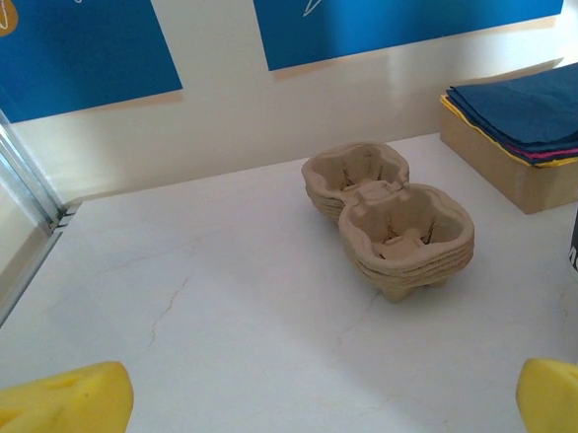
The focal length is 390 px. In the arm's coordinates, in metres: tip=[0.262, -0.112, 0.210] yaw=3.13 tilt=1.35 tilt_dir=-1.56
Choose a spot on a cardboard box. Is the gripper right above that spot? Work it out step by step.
Cardboard box: pixel (536, 189)
Where the gripper would land: below the picture
Gap right in the picture ≈ 0.209 m
Gap up in the picture ≈ 0.295 m
Picture right, in the arm's axes = (cos(yaw), sin(yaw)) = (cos(3.13), sin(3.13)) = (-1.000, 0.012)
Picture up, in the arm's axes = (-sin(yaw), cos(yaw)) = (-0.012, -1.000)
Move = gap right × picture right + gap up × picture up = 0.209 × (-1.000, 0.012) + 0.295 × (-0.012, -1.000) = (-0.213, -0.292) m
New position = tip + move = (0.262, -0.112) + (-0.213, -0.292) = (0.049, -0.404) m
Distance to move = √((-0.213)² + (-0.292)²) = 0.361 m
Lined up (within 0.02 m)? 0.361 ≥ 0.02, so no
